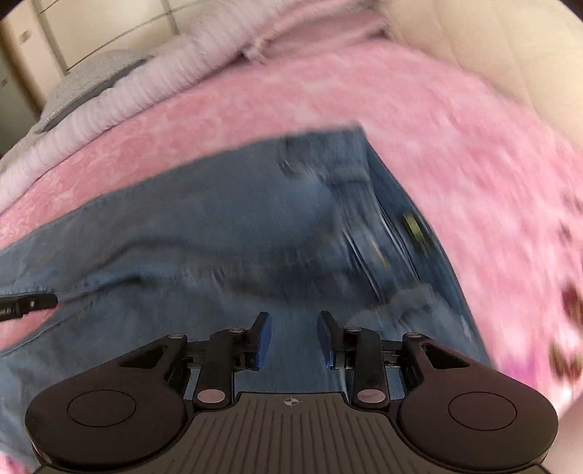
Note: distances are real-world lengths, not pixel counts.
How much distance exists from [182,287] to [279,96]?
447mm

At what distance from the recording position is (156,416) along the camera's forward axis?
0.05 m

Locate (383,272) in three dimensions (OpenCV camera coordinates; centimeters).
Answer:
(8.4, 1.6, 23.2)

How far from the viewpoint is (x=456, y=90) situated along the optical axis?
1.386ft

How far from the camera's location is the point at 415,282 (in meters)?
0.22

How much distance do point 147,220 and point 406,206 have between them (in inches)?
12.68

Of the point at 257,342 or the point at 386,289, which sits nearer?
the point at 257,342

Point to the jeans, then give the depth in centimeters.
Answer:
[182, 226], 30.4 centimeters

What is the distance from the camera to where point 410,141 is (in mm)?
361

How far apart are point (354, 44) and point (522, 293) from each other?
0.75 m

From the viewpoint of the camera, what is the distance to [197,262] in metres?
0.27

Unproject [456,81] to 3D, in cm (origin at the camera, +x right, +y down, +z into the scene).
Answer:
(38.0, -39.0, 44.4)

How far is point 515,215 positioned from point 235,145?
439 millimetres

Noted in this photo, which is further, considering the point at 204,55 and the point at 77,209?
the point at 204,55

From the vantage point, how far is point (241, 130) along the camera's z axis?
460 mm

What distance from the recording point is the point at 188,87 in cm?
58.9

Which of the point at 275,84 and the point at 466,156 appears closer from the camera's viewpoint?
the point at 466,156

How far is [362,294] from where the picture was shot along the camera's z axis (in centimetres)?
22.4

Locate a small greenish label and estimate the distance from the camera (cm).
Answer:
(415,227), 25.8 cm
